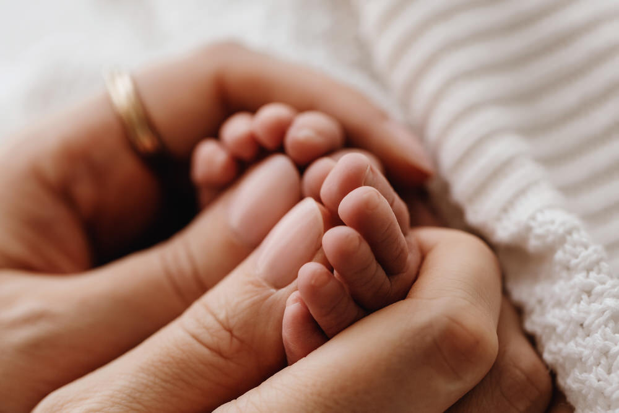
The camera sees the gold ring at a depth of 0.156 m.
From the lens, pixel [12, 306] is about 0.136 m away.
Of pixel [294, 23] and pixel [43, 304], nearest the camera position is pixel [43, 304].
